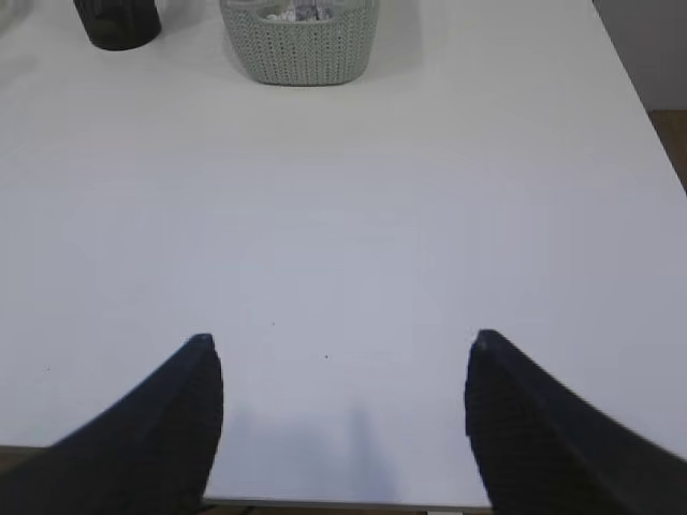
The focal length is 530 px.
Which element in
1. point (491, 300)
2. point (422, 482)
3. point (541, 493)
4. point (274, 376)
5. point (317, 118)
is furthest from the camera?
point (317, 118)

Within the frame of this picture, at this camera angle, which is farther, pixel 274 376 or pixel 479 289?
pixel 479 289

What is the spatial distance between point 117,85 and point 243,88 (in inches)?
5.04

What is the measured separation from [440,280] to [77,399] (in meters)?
0.263

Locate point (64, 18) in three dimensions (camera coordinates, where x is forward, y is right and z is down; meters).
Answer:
(0.611, -0.323, -0.252)

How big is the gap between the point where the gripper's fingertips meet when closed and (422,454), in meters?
0.236

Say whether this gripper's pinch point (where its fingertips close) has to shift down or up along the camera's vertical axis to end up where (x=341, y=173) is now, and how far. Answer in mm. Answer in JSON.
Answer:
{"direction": "up", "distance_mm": 82}

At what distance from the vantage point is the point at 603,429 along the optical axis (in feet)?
0.258

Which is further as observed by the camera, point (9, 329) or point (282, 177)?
point (282, 177)

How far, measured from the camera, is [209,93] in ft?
1.742

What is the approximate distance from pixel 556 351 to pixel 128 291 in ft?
1.022

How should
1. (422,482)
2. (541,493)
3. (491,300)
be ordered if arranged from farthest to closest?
(491,300)
(422,482)
(541,493)

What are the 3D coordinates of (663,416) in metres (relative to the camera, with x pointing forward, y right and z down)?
(0.337, 0.202, 0.114)

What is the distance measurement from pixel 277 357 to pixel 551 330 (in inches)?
7.59

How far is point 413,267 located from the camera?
0.406 meters

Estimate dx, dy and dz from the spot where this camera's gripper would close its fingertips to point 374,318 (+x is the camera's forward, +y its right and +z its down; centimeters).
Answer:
(26.0, 2.2, 3.3)

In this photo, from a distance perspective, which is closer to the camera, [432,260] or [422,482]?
[422,482]

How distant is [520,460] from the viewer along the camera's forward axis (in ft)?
0.293

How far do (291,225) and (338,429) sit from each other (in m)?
0.168

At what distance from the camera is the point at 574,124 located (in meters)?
0.497

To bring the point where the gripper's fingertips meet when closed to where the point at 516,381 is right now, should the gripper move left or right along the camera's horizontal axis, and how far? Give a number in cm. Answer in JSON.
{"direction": "right", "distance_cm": 3.1}

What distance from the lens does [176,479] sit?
0.091 m

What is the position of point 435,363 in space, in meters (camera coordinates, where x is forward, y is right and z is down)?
(0.360, 0.061, 0.086)

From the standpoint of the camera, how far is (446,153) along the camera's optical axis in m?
0.477

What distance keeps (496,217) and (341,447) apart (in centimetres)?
22.1

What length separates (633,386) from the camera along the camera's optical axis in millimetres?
349

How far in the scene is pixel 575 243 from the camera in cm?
41.7
